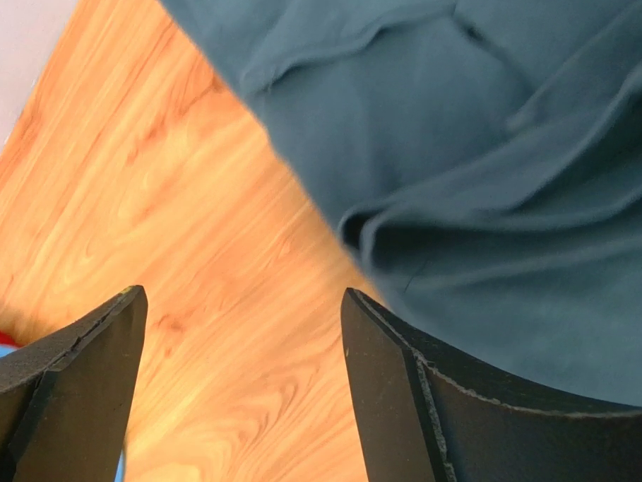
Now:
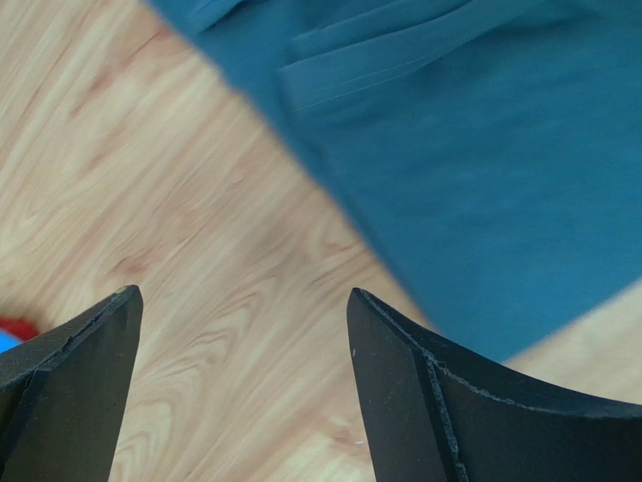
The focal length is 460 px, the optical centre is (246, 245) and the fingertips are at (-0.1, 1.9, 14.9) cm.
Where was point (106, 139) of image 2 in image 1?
[158, 191]
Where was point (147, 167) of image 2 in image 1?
[193, 226]
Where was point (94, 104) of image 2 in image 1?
[149, 153]
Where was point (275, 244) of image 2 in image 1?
[315, 331]
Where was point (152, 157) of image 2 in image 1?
[199, 216]
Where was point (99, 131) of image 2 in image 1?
[152, 182]
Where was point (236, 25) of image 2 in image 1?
[290, 90]
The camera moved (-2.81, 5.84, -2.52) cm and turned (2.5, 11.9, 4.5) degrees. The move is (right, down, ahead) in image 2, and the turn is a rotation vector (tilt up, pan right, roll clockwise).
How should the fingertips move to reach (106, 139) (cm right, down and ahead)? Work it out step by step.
Match in image 1: (158, 191)
Lens distortion: small
Without the rotation = (158, 191) rotated by (-2.5, -11.9, -4.5) degrees = (50, 220)
Shift in y = 220 - 139 = 81 px
Pixels from centre = 220 - 245 = -25 px
Depth = (focal length × move down - pixels from centre × move ahead) / shift = (460 × 5.84 - (-25) × (-2.52)) / 81 = (2686.4 - 63) / 81 = 2623.4 / 81 = 32.4 cm
Right of the camera = (x - centre x) × depth / focal length = (106 - 246) × 32.4 / 460 = -9.9 cm
Down from the camera = (y - centre y) × depth / focal length = (139 - 245) × 32.4 / 460 = -7.5 cm
Offset = (right, down, depth) - fingertips = (-9.9, -7.5, 32.4) - (-0.1, 1.9, 14.9) = (-9.8, -9.4, 17.5) cm
If I closed now, would that point be between the fingertips? no
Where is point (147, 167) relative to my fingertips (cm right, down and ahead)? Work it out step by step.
Match in image 1: (193, 226)
Lens distortion: small
Without the rotation = (193, 226) rotated by (-2.5, -11.9, -4.5) degrees = (92, 254)
Shift in y = 254 - 167 = 87 px
Pixels from centre = 254 - 245 = 9 px
Depth = (focal length × move down - pixels from centre × move ahead) / shift = (460 × 5.84 - 9 × (-2.52)) / 87 = (2686.4 - (-22.68)) / 87 = 2709.08 / 87 = 31.1 cm
Right of the camera = (x - centre x) × depth / focal length = (147 - 246) × 31.1 / 460 = -6.7 cm
Down from the camera = (y - centre y) × depth / focal length = (167 - 245) × 31.1 / 460 = -5.3 cm
Offset = (right, down, depth) - fingertips = (-6.7, -5.3, 31.1) - (-0.1, 1.9, 14.9) = (-6.6, -7.2, 16.2) cm
If I closed now, would that point be between the fingertips? no
